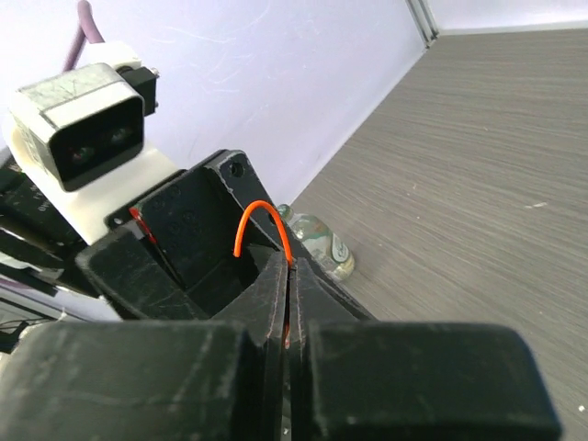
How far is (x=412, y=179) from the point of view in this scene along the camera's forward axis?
2.029 ft

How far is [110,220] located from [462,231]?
469 mm

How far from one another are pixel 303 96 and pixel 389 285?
46.3 cm

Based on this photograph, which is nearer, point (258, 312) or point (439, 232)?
point (258, 312)

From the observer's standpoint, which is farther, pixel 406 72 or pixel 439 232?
pixel 406 72

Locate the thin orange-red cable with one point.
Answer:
(258, 204)

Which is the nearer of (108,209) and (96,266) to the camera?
(96,266)

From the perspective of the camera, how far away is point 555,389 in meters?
0.351

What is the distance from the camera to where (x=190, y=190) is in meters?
0.180

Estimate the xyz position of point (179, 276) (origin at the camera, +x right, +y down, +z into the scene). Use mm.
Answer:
(-57, 28, 178)

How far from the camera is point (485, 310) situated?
0.429 meters

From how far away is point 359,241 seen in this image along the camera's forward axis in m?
0.613

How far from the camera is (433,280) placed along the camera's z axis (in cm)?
49.2

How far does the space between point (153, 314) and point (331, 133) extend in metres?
0.761

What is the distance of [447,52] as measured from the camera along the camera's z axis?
0.760 metres

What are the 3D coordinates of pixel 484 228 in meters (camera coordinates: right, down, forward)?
(0.259, 0.011, 0.489)

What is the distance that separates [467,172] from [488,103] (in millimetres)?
150

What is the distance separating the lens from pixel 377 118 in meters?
0.780
